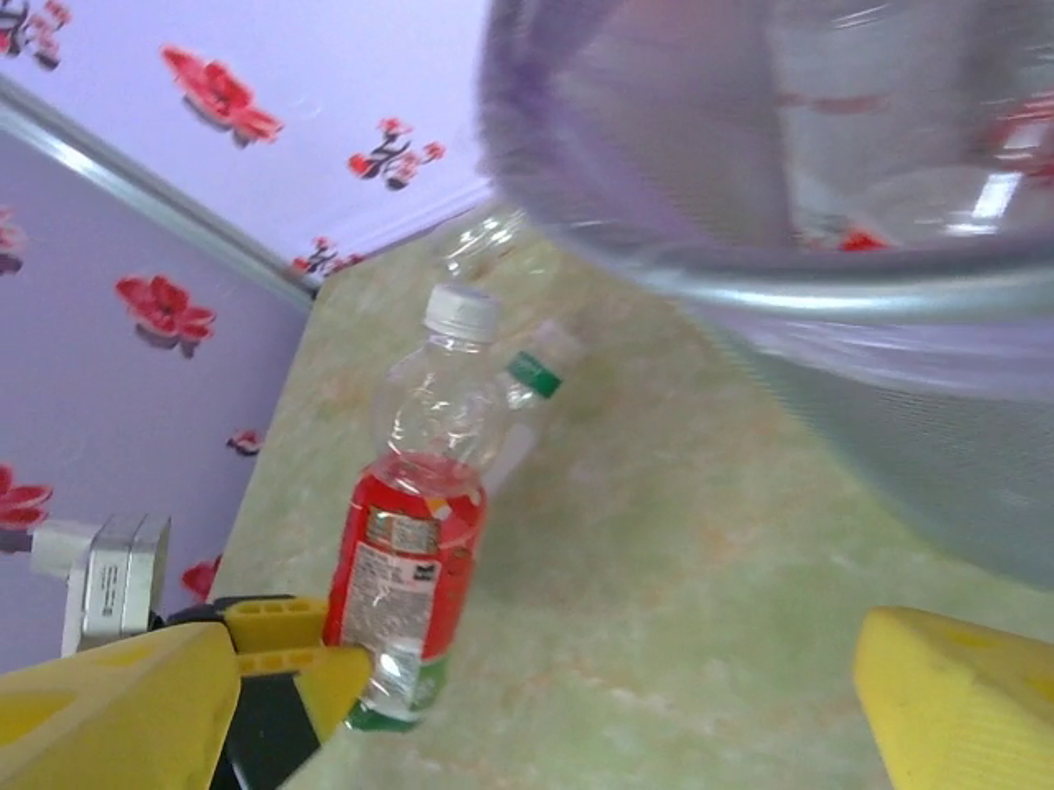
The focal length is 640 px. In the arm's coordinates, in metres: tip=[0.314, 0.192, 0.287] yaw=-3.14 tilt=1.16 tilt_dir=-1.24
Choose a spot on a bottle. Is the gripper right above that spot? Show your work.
Bottle: at (419, 501)
Where the gripper would land: (936, 771)
Error right in the image ≈ -0.135 m
Error up in the image ≈ 0.099 m
Image right, in the arm's axes = (cos(yaw), sin(yaw)) = (cos(-3.14), sin(-3.14)) = (-1.000, -0.002)
Image up, in the arm's axes = (-sin(yaw), cos(yaw)) = (0.002, -1.000)
Move = error right × image right + error up × image up = -0.135 × (-1.000, -0.002) + 0.099 × (0.002, -1.000) = (0.135, -0.099) m
Goal = tip + move = (0.314, 0.192) + (0.135, -0.099) = (0.449, 0.093) m
Distance to move = √(0.135² + (-0.099)²) = 0.167 m
Lined up (within 0.02 m)? 0.167 ≥ 0.02, so no
